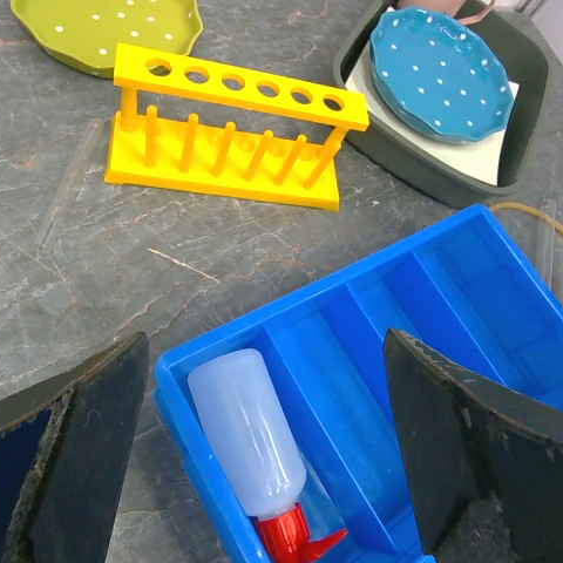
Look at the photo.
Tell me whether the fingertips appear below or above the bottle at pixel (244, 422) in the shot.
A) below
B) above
B
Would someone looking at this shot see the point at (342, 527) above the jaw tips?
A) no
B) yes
A
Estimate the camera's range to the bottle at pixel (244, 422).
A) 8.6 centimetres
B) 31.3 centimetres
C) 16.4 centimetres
B
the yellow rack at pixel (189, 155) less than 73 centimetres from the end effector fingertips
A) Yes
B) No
A
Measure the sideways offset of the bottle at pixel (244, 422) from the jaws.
1.6 centimetres to the left
